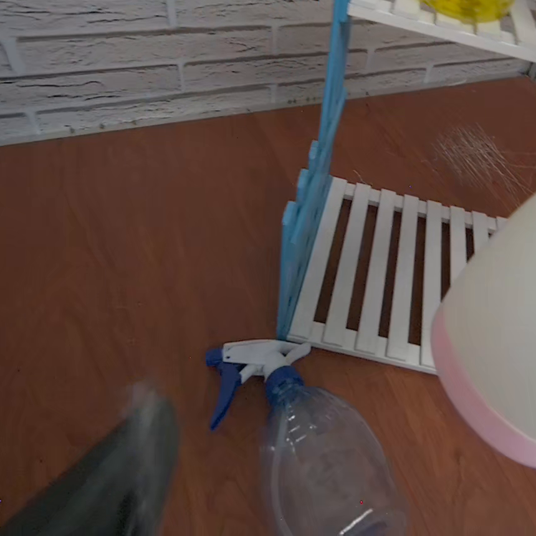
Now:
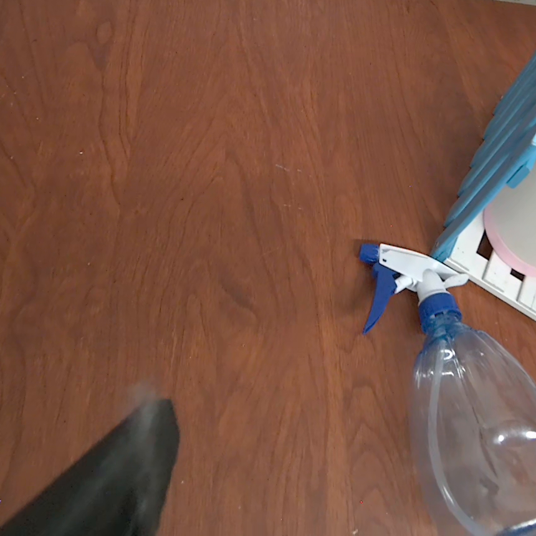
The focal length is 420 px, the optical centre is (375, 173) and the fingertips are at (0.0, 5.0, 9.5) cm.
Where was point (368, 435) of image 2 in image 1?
[235, 526]
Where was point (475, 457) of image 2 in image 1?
[330, 509]
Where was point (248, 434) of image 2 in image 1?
out of view
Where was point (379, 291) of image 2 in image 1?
[224, 387]
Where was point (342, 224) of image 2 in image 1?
[188, 339]
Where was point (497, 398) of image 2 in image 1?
[341, 447]
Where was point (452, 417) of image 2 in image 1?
[302, 480]
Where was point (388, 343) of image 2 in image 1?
[245, 433]
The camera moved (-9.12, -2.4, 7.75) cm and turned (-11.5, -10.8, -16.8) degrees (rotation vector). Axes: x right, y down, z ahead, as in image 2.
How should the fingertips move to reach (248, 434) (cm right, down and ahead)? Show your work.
In image 1: out of view, so can't triangulate
Depth by eye ~ 27.1 cm
Right of the camera ~ -8.2 cm
Down from the camera ~ 15.7 cm
Offset = (right, down, depth) - fingertips = (-8.2, 15.7, 27.1) - (0.0, 5.0, 9.5) = (-8.2, 10.7, 17.6) cm
If I closed now, would that point be between the fingertips? no
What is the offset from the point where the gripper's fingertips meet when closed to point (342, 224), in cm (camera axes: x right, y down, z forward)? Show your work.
In image 1: (188, 339)
Lens distortion: small
Corrected for the turn = (188, 339) rotated by (11.5, 10.8, 16.8) degrees = (258, 198)
Parallax in x = 258 - 342 = -84 px
Pixels from centre = 258 - 375 = -117 px
Depth = (focal length * move right - pixels from centre * move ahead) / parallax = (420 * (-9.12) - (-117) * 7.75) / (-84) = (-3830.4 - (-906.75)) / (-84) = -2923.65 / (-84) = 34.8 cm
Right of the camera ~ -2.8 cm
Down from the camera ~ 3.9 cm
Offset = (right, down, depth) - fingertips = (-2.8, 3.9, 34.8) - (0.0, 5.0, 9.5) = (-2.8, -1.1, 25.3) cm
If I closed now, would that point be between the fingertips? no
